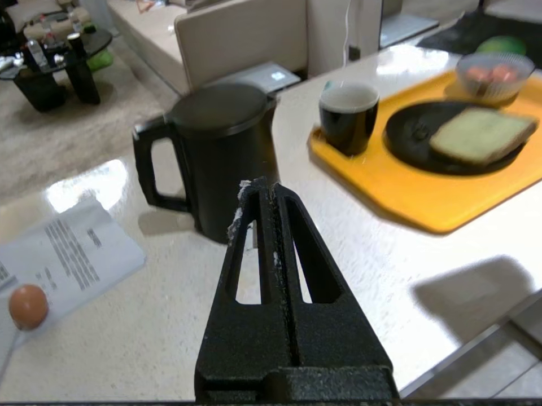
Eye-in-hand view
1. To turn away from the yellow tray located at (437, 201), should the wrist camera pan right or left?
Left.
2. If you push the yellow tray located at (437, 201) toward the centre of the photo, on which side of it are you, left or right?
Right.
